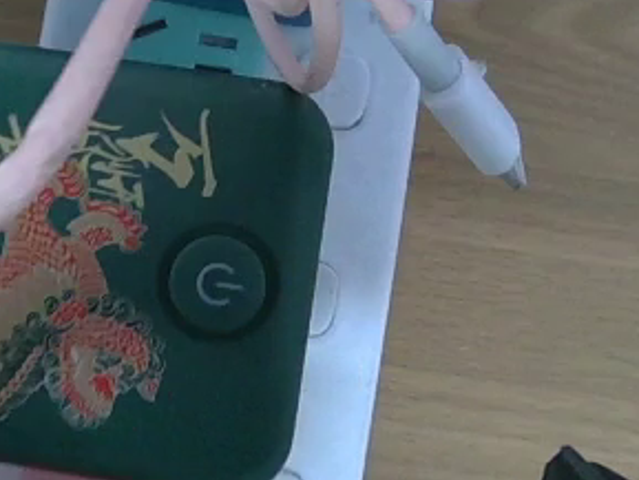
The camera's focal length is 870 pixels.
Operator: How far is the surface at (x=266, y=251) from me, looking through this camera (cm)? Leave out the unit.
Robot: 11.4
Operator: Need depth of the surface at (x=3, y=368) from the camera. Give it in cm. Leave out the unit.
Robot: 10.9
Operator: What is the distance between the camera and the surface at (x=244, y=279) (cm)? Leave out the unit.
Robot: 11.2
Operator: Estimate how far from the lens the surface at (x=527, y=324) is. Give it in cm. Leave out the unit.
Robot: 21.2
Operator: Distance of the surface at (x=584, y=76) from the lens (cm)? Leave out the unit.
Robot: 21.6
